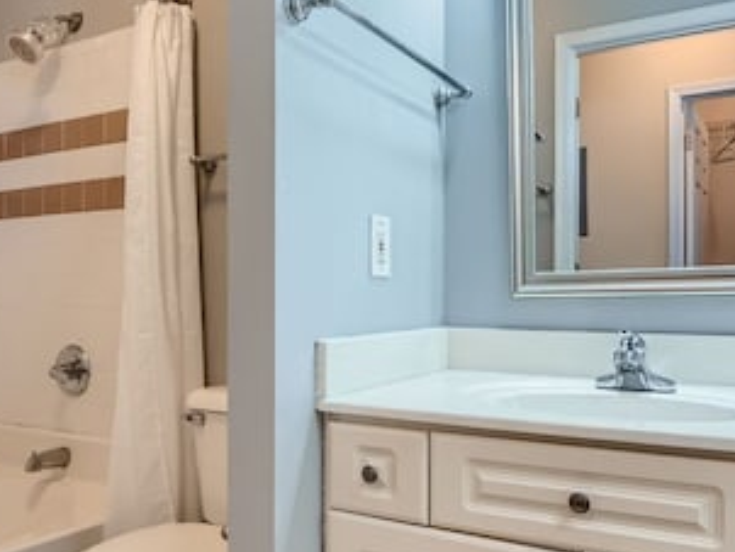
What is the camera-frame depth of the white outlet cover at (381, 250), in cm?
142.8
